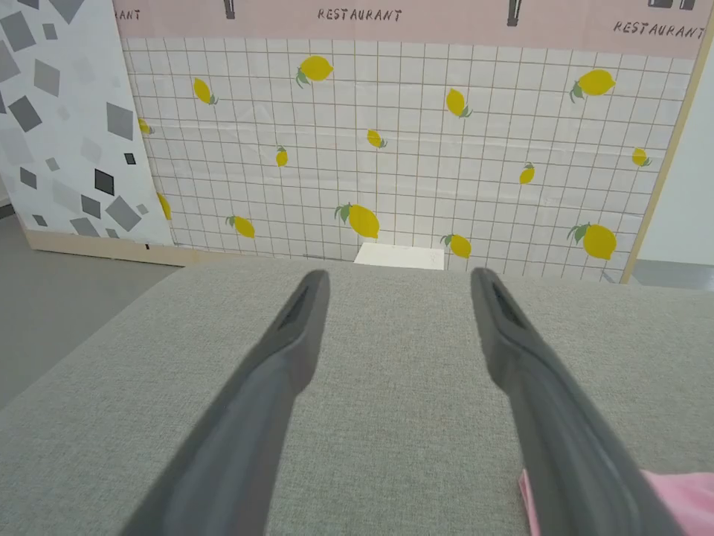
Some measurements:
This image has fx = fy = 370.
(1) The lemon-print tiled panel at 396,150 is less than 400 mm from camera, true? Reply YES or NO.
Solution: NO
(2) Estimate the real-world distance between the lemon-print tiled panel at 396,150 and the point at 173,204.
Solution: 636 mm
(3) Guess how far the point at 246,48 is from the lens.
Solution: 784 mm
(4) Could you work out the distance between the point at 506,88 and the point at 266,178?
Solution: 598 mm
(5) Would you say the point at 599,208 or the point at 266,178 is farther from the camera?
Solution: the point at 266,178
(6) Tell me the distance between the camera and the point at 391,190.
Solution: 877 mm
